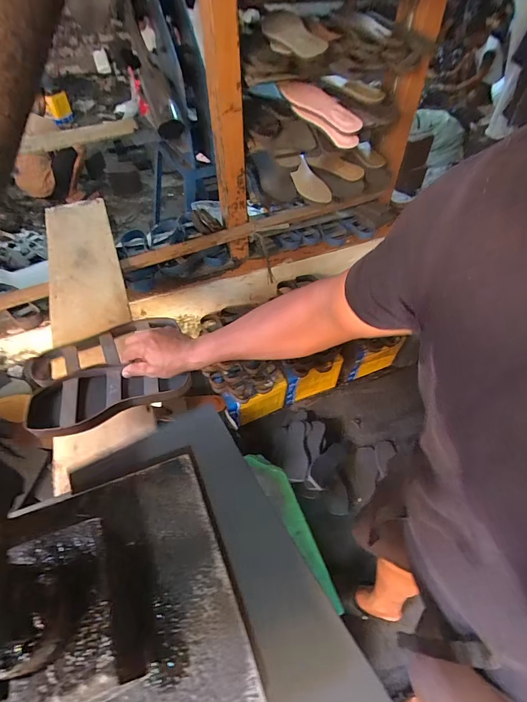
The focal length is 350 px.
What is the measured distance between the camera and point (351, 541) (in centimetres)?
119.8

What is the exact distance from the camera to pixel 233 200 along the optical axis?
1.015m

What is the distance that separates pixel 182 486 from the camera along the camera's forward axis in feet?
1.565

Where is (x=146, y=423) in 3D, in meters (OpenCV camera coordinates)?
(-0.213, 0.132, 0.630)

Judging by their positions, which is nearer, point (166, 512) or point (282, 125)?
point (166, 512)

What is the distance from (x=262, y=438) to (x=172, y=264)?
0.735 m

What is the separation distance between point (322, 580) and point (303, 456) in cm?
80.2

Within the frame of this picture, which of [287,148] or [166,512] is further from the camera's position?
[287,148]

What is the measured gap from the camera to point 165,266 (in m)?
1.022

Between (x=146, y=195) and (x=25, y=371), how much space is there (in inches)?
65.10

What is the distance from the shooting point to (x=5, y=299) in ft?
2.918

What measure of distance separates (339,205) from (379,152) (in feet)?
0.596

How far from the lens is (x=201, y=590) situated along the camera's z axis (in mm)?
401

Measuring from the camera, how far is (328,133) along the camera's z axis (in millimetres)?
886

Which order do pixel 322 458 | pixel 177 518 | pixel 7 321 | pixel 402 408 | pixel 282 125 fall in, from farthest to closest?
pixel 402 408 > pixel 322 458 > pixel 7 321 > pixel 282 125 > pixel 177 518

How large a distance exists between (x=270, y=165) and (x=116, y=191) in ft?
6.086

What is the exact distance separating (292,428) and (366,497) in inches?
14.42

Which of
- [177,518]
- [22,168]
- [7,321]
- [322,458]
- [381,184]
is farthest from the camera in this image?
[22,168]

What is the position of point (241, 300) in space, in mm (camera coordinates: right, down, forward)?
(-79, -184, 1270)

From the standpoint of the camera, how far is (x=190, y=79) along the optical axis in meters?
1.234

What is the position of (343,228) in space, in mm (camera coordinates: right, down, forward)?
(282, -431, 1225)

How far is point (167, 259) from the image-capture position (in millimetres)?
1007

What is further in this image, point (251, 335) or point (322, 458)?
point (322, 458)
